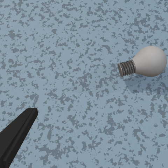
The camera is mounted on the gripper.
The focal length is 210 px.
(1) sideways and vertical correction to aim the gripper at the bulb at <145, 62>?
a. 3 centimetres right; 0 centimetres up
b. 3 centimetres left; 0 centimetres up
Solution: a
(2) if the hand moves 3 centimetres straight ahead, does it still fall short of the bulb at <145, 62>
a. Yes
b. No
Solution: a
